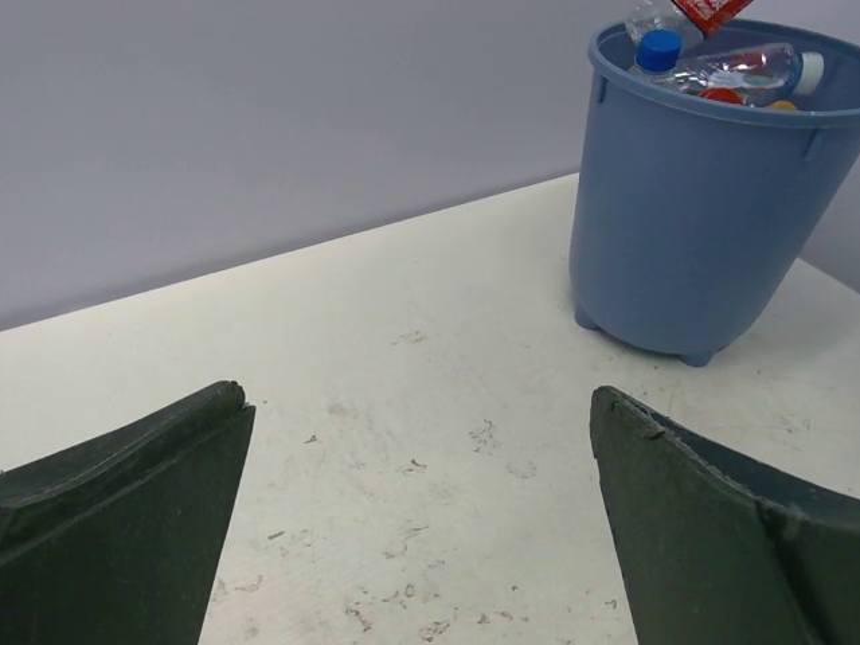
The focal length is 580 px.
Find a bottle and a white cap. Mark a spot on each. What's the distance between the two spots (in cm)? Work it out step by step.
Bottle: at (769, 73), depth: about 51.5 cm
White cap: at (813, 59), depth: about 51.6 cm
Gap across the image: about 4.3 cm
Depth gap = 51.6 - 51.5 = 0.1 cm
Distance = sqrt(gap across the image^2 + depth gap^2) = sqrt(4.3^2 + 0.1^2) = 4.3 cm
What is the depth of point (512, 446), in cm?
51.6
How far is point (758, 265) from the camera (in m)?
0.50
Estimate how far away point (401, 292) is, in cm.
67.0
